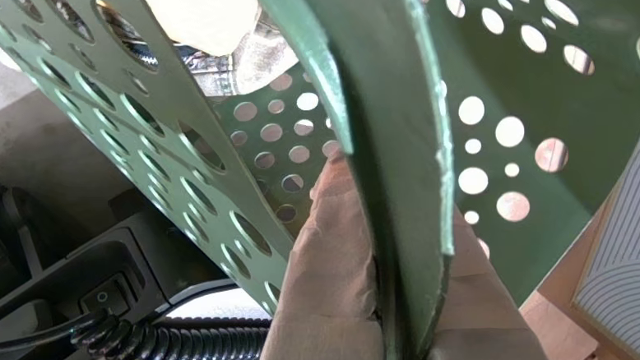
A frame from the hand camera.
The depth of the point at (60, 127) exceeds that of the point at (131, 238) by 14.8 centimetres.
The distance between the lens and the point at (0, 226) is 36.1 centimetres.
Checking the point at (164, 237) against the point at (64, 353), the one with less depth is the point at (64, 353).
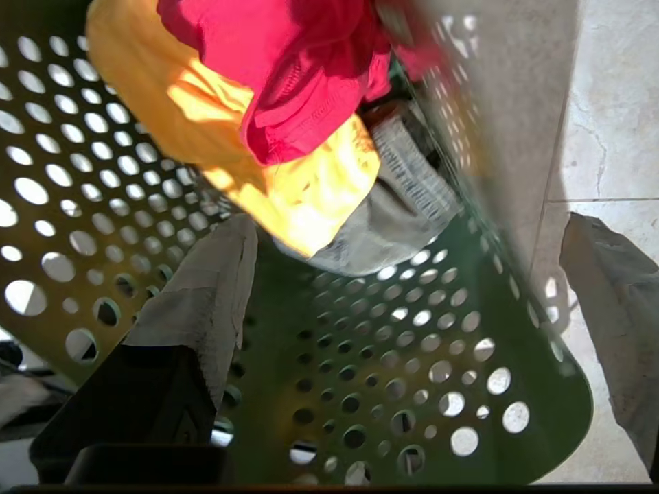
The depth of the point at (579, 165) exceeds that of the point at (644, 48) by 6.7 centimetres.
The distance between the lens and the point at (618, 57) is 41.7 centimetres.
